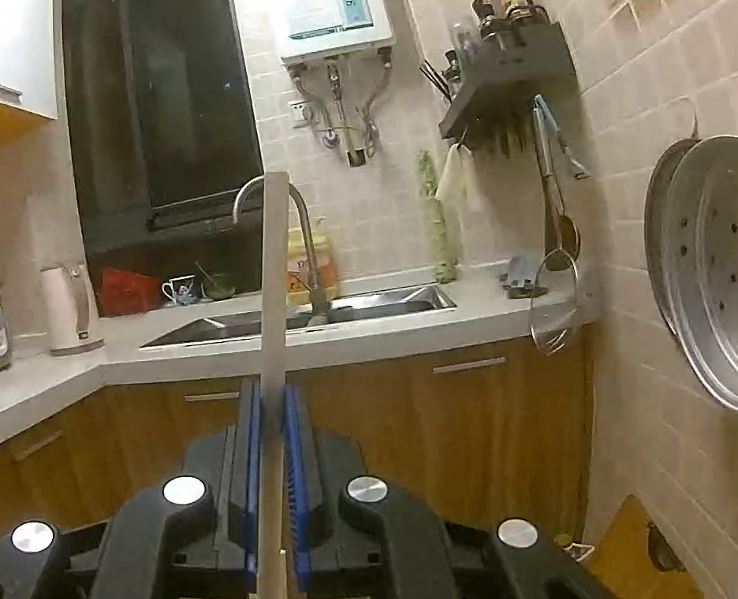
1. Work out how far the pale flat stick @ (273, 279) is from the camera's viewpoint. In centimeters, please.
Roughly 12.8 cm from the viewpoint.
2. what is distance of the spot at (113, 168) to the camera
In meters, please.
Somewhere near 1.506 m.
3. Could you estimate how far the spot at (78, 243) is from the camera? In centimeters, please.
That's 146.0 cm.
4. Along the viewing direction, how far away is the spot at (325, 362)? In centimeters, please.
About 91.3 cm from the camera.
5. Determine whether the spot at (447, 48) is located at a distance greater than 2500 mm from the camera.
no
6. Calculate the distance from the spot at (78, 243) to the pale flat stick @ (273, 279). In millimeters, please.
About 1660 mm, straight-line.
